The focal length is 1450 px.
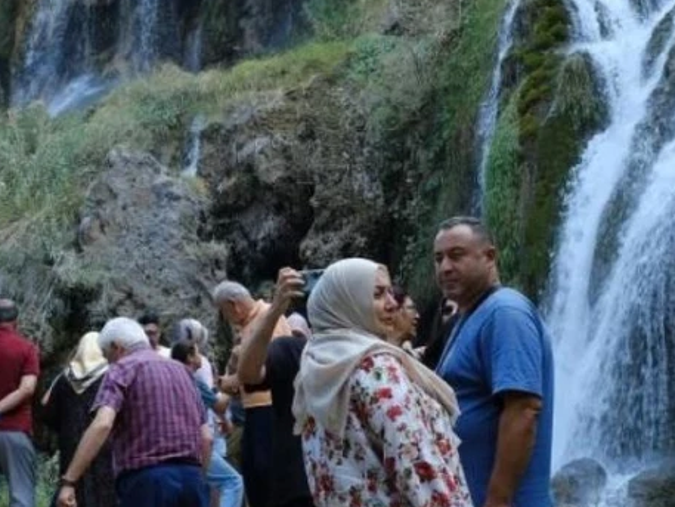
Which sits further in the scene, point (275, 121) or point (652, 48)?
point (275, 121)

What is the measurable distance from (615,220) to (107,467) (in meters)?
5.73

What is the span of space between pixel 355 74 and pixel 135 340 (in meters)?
13.0

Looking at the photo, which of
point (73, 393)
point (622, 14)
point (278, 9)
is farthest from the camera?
point (278, 9)

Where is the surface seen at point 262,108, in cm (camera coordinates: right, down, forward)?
(-105, -202, 2021)

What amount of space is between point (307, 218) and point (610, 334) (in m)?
7.37

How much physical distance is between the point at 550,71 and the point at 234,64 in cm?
1249

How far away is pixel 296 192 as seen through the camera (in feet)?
63.1

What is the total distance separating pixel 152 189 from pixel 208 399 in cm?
780

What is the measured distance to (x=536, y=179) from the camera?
1417cm

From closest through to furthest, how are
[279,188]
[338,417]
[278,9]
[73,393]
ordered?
1. [338,417]
2. [73,393]
3. [279,188]
4. [278,9]

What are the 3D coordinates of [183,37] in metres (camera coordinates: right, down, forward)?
(-3.04, -4.29, 28.66)

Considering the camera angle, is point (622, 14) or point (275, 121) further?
point (275, 121)

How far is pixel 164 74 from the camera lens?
2267 centimetres

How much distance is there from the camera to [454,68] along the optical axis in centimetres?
1769

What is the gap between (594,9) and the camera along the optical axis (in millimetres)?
16027

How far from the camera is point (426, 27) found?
63.8ft

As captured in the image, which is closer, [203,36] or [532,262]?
[532,262]

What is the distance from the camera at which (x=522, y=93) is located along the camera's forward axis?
15327mm

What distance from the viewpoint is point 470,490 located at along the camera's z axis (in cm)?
495

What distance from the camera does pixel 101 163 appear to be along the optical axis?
20.7 metres

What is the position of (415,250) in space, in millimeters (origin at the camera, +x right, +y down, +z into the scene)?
(909, -37, 17367)

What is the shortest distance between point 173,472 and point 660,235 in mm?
7207
